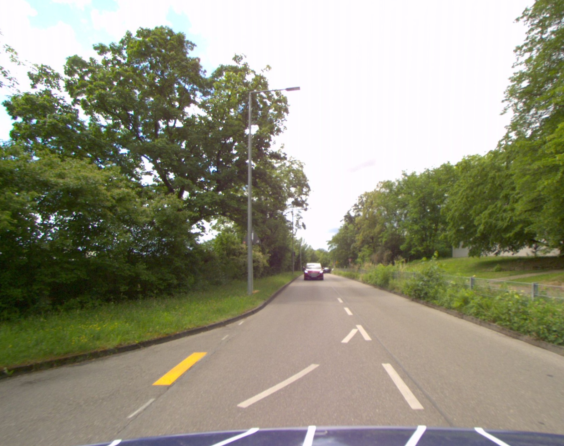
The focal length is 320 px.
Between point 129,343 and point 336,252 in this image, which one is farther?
point 336,252

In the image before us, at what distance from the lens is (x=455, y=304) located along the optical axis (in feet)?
27.7

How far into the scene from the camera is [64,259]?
929 centimetres

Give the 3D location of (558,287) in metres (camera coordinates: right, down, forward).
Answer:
(12.37, 2.86, 13.14)

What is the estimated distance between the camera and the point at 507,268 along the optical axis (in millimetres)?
23998

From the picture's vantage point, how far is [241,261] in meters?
23.3

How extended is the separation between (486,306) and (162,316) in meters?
8.35

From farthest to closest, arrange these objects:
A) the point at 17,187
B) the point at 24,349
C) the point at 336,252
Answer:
the point at 336,252
the point at 17,187
the point at 24,349

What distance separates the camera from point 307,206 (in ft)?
116

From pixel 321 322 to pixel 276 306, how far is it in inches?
148

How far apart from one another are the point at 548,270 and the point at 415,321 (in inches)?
768

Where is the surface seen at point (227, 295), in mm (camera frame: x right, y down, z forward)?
(-2264, 3138, 13966)

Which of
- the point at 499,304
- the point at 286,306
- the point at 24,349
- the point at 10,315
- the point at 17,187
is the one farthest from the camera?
the point at 286,306

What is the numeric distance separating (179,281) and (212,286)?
3836mm

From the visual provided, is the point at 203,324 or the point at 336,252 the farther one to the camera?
the point at 336,252

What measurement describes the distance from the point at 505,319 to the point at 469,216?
22185 millimetres

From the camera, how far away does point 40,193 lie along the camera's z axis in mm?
8172

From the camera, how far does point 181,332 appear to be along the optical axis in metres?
7.28

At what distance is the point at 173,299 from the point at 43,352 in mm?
7208

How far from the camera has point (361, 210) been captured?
202 ft

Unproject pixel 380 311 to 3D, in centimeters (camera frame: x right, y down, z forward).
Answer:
(332, 295, 1034)

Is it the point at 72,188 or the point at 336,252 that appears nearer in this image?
the point at 72,188

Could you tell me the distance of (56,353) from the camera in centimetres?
565
